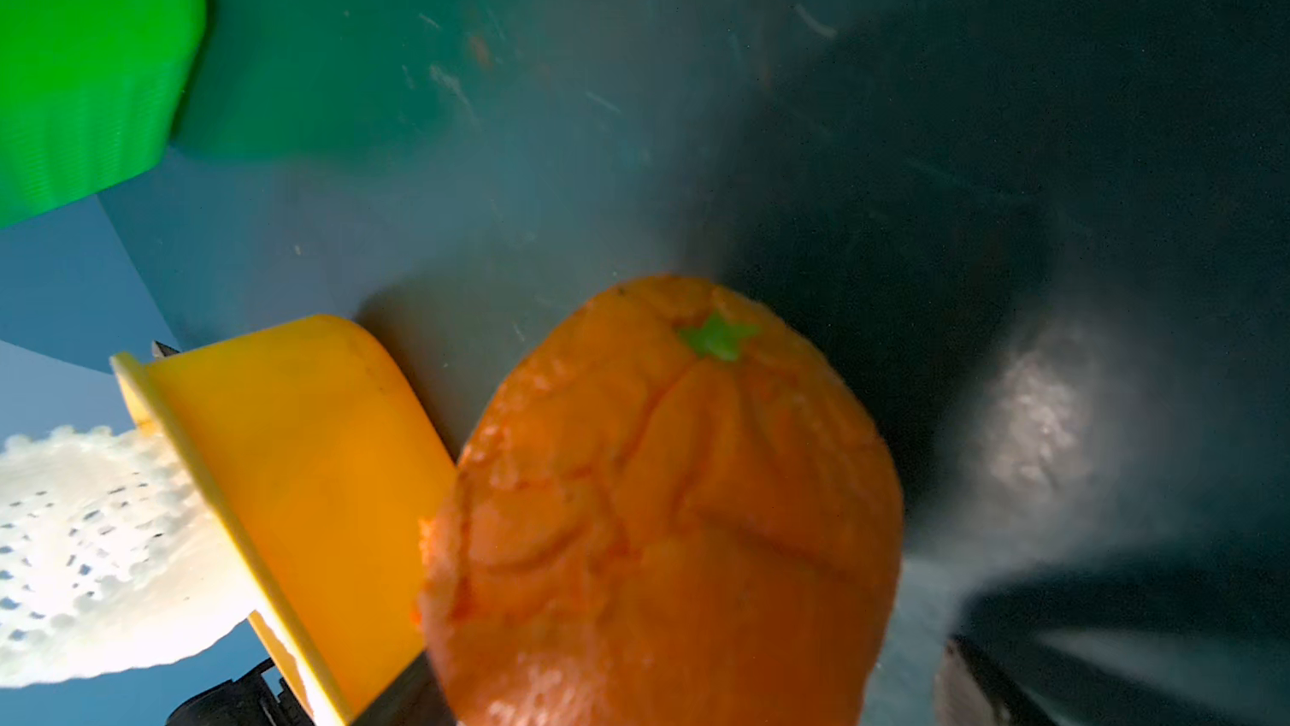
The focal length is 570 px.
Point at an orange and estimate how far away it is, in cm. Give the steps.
Pixel: (668, 526)
Edge pixels: (446, 499), (891, 606)
Span in pixels = √((891 - 446)² + (606 - 499)²) = 458 px
Real span ≈ 5.9 cm
Depth = focal length × real span / span in pixels = 570 × 5.9 / 458 = 7.3 cm
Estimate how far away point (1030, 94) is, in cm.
6.5
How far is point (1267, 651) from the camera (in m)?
0.071
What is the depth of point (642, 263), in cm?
11.3
